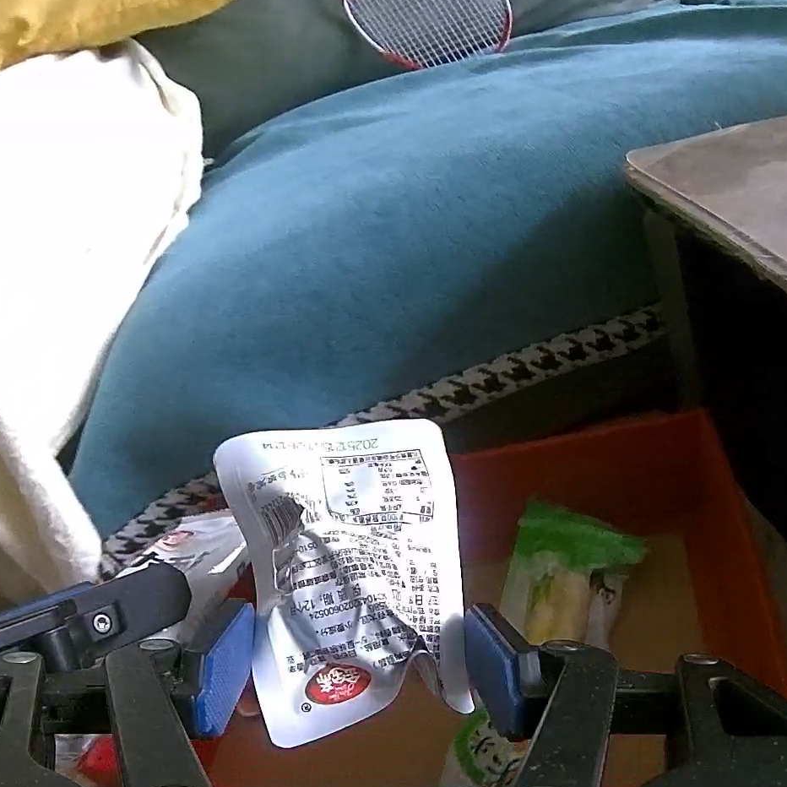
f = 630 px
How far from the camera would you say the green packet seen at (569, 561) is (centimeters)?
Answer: Around 29 centimetres
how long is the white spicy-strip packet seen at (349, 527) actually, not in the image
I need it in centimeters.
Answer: Around 7 centimetres
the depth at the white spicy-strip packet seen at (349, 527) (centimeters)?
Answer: Around 15 centimetres
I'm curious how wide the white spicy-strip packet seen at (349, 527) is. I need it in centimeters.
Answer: Around 5 centimetres
